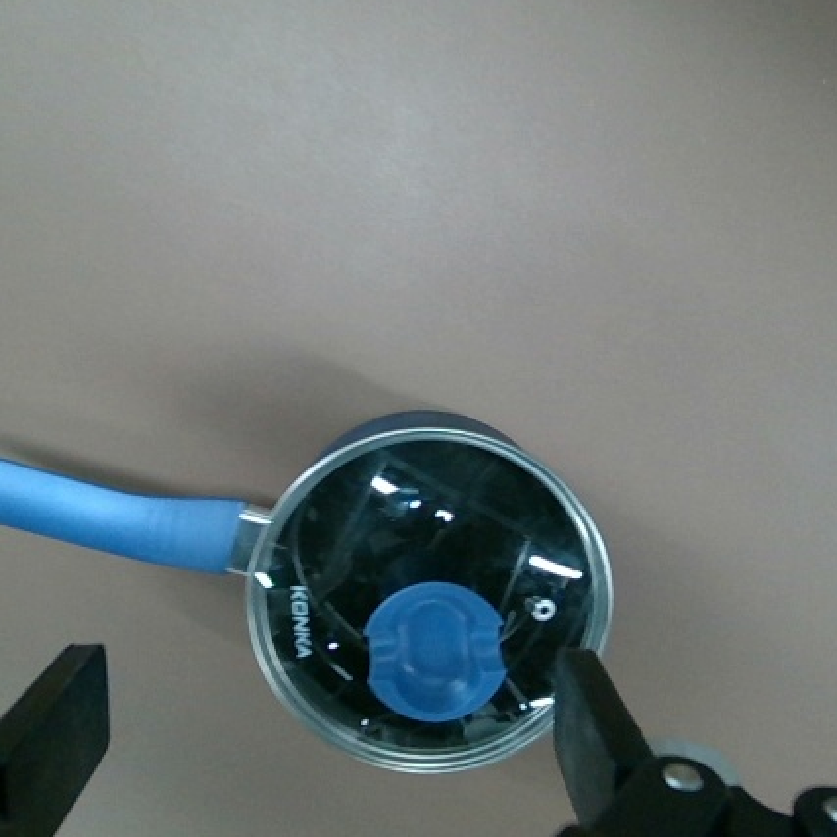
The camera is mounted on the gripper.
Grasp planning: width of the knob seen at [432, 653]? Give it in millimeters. 56 mm
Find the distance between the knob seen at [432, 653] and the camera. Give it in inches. 12.7 in
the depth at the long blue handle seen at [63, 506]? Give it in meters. 0.345 m
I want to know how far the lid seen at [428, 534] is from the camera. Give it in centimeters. 35.7 cm
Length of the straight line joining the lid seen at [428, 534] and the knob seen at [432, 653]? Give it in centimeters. 5.6 cm
